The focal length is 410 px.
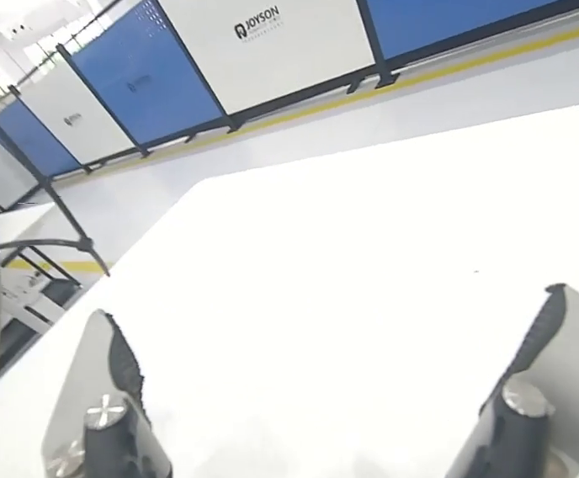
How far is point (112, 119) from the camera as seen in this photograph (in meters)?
3.545

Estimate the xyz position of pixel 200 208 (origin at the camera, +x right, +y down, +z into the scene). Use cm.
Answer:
(-13.1, -4.1, 63.1)

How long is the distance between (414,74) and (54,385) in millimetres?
2263

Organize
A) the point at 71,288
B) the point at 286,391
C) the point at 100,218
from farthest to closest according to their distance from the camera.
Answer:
1. the point at 100,218
2. the point at 71,288
3. the point at 286,391

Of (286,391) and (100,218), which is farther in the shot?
(100,218)

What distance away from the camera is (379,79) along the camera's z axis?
7.797 ft

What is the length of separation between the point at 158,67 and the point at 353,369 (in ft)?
10.394

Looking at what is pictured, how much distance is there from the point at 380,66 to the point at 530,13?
2.492ft

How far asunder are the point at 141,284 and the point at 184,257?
70mm

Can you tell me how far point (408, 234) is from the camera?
0.342 meters

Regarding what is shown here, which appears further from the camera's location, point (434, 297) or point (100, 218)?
point (100, 218)

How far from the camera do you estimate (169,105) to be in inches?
125.01

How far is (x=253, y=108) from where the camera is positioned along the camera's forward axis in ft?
9.469

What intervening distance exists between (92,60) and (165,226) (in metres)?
3.152

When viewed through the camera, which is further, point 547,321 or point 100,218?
point 100,218

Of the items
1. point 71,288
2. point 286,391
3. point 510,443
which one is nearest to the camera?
point 510,443

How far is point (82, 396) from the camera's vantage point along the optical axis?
0.296 ft

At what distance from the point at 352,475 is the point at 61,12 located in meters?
5.618

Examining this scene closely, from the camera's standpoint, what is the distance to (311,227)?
428 millimetres

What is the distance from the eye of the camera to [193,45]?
9.154 ft

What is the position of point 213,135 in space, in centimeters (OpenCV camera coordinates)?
(-52.7, -74.1, 306.6)

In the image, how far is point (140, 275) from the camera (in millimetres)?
553

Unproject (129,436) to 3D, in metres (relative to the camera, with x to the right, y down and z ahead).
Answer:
(-0.033, 0.042, 0.078)
